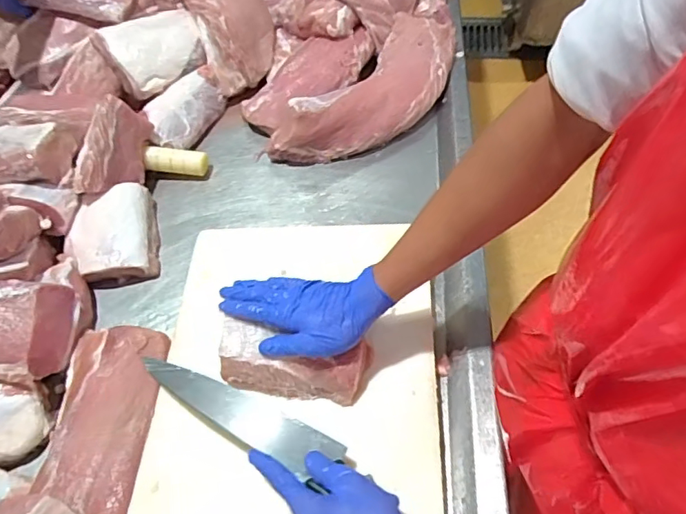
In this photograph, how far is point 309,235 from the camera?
708mm

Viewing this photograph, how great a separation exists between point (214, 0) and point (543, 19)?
4.108 ft

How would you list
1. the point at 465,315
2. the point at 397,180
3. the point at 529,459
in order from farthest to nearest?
the point at 397,180 > the point at 465,315 > the point at 529,459

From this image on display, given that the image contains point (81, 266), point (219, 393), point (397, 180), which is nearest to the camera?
point (219, 393)

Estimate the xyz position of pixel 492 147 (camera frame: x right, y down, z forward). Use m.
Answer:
(0.122, -0.090, 0.433)

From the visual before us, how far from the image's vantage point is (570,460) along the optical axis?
441 millimetres

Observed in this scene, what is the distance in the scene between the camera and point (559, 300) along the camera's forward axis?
382mm

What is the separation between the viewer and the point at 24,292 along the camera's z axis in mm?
599

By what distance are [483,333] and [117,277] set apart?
47.1 cm

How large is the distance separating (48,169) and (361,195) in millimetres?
433

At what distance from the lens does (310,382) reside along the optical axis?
21.95 inches

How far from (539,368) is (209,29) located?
2.371 feet

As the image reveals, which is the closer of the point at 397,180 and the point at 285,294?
the point at 285,294

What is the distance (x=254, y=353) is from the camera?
563 millimetres

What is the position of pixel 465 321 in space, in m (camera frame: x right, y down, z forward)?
(0.141, 0.074, 0.616)

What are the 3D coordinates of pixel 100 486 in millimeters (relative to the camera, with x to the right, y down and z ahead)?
(-238, 225, 524)

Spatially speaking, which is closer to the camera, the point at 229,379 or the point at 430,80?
the point at 229,379

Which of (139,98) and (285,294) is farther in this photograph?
(139,98)

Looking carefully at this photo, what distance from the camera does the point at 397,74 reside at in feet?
2.727

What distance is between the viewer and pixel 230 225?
2.482 ft

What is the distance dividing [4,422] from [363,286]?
1.336 feet

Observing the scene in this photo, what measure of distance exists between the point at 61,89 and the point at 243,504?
712mm

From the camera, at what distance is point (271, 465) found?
0.477m
